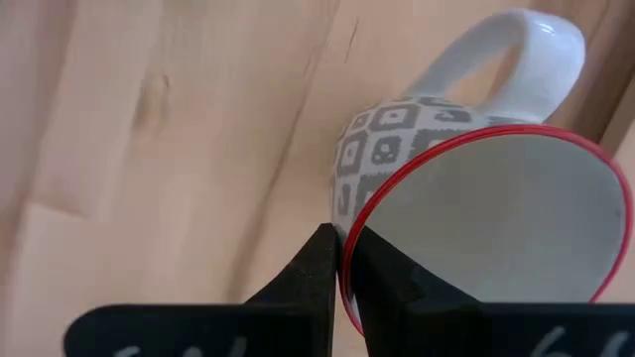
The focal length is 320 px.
- Depth estimate for point <110, 285>, please. I need it in cm. Tell me briefly.
- Around 20.8 cm.
- What is the distance between the camera and the white patterned mug at pixel <466, 199>, in cm? Tell me briefly.
- 10.9 cm from the camera.
- What's the distance from my viewpoint to point <22, 40>, in cm? Answer in a sentence.
- It's about 16.9 cm away.
- Estimate the camera's range to point <369, 196>. I need it in cm. Answer in a sentence.
- The camera is 9.4 cm from point <369, 196>.
- dist point <372, 41> to the white patterned mug at pixel <466, 199>, in cm? Tell me briefly.
- roughly 12.3 cm
